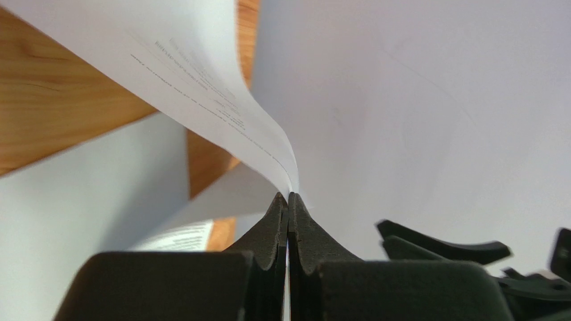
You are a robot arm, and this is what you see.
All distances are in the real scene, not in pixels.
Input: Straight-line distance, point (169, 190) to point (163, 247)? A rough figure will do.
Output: 63mm
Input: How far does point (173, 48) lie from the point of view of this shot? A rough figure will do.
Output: 227mm
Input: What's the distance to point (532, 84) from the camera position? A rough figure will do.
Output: 393mm
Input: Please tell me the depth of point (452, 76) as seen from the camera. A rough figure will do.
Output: 417mm
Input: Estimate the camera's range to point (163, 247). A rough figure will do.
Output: 303mm
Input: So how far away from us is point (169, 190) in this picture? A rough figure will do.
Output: 290mm
